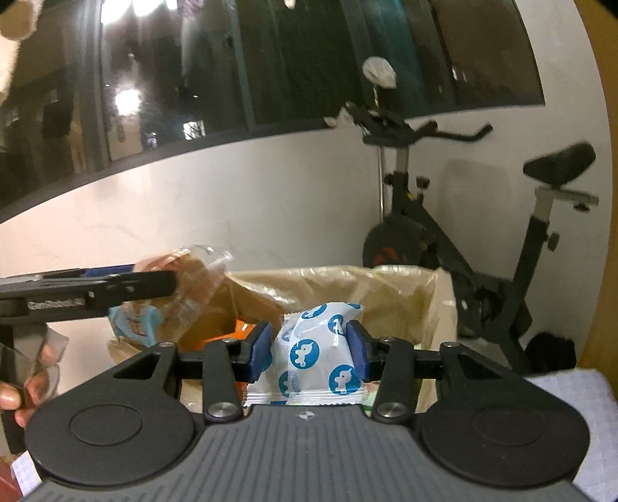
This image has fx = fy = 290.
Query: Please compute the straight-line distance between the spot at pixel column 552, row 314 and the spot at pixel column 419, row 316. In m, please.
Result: Just about 1.013 m.
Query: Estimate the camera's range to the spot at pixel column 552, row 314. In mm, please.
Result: Maybe 816 mm.
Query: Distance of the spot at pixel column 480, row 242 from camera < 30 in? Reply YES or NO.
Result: NO
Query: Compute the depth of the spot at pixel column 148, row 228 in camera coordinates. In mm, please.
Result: Roughly 999 mm.
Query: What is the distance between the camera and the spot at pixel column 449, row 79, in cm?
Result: Close to 103.2 cm.
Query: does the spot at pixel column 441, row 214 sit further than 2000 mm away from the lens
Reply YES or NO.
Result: NO
